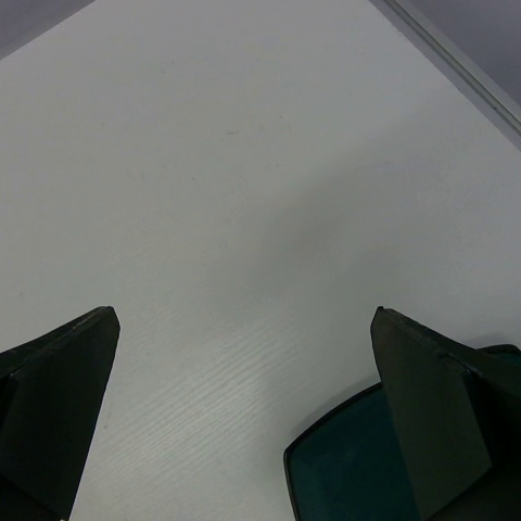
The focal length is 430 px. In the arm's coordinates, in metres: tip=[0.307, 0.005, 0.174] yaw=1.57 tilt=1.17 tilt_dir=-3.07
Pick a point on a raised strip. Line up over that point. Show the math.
Raised strip: pixel (502, 105)
Going straight down, the gripper lands at: (289, 357)
Error right in the picture ≈ 0.185 m
Error up in the picture ≈ 0.204 m
Picture right, in the arm's axes = (cos(yaw), sin(yaw)) = (cos(1.57), sin(1.57)) = (0.001, 1.000)
Picture up, in the arm's axes = (-sin(yaw), cos(yaw)) = (-1.000, 0.001)
Move = error right * picture right + error up * picture up = 0.185 * (0.001, 1.000) + 0.204 * (-1.000, 0.001) = (-0.204, 0.185) m
Target = tip + move = (0.307, 0.005) + (-0.204, 0.185) = (0.103, 0.190) m
Length of the move = sqrt((-0.204)^2 + 0.185^2) = 0.275 m
Already lined up (within 0.02 m)? 0.275 >= 0.02, so no
